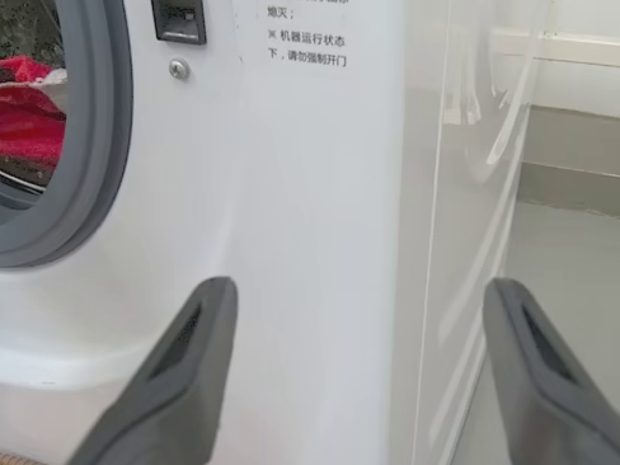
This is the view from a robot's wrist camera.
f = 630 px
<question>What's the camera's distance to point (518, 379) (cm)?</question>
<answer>8.8cm, roughly.</answer>
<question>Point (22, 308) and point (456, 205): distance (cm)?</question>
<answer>Approximately 29.2cm.</answer>
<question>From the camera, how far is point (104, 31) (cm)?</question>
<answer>27.8cm or so.</answer>
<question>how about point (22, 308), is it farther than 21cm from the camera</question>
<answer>Yes.</answer>
